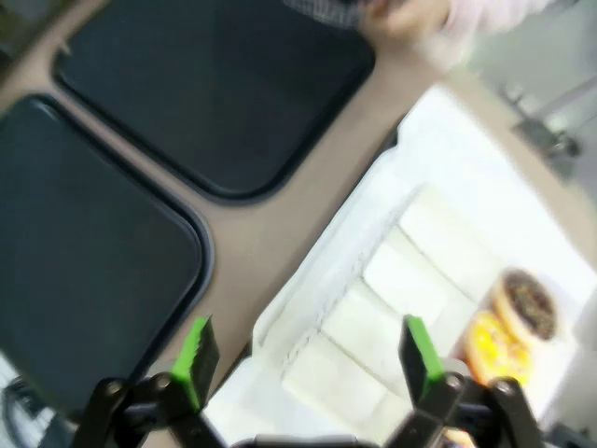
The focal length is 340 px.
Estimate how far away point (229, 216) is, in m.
0.31
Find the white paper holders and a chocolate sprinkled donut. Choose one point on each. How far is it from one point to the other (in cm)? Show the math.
White paper holders: at (392, 313), depth ≈ 26.0 cm
Chocolate sprinkled donut: at (529, 302), depth ≈ 27.5 cm
Difference across the image ≈ 15.3 cm
Depth difference = 27.5 - 26.0 = 1.5 cm
Total distance = √(difference across the image² + depth difference²) = √(15.3² + 1.5²) = 15.4 cm
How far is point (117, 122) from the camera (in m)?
0.31
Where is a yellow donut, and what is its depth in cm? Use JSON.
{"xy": [485, 344], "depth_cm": 26.5}
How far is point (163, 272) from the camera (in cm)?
29.3
